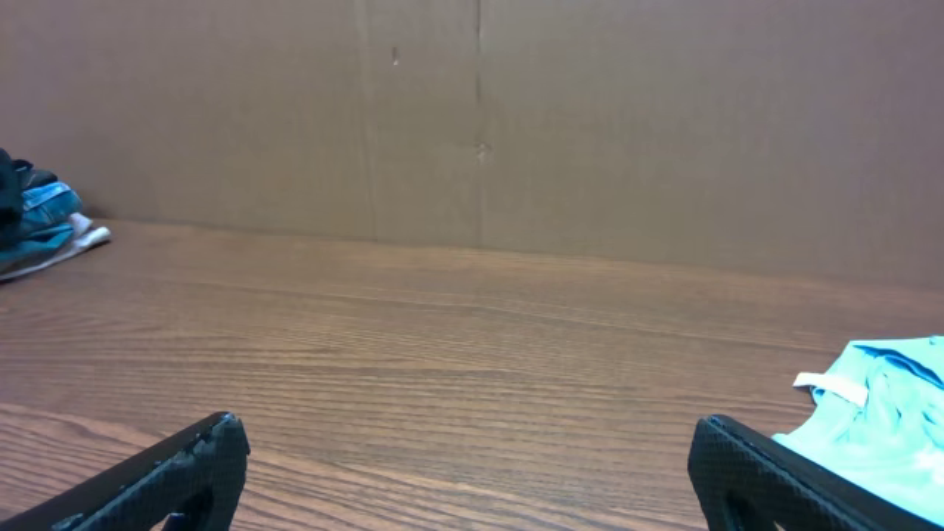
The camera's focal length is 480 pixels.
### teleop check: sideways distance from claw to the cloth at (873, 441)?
right by 0.282 m

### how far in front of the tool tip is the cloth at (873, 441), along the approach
approx. 0.180 m

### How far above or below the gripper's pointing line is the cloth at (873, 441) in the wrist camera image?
down by 0.179 m

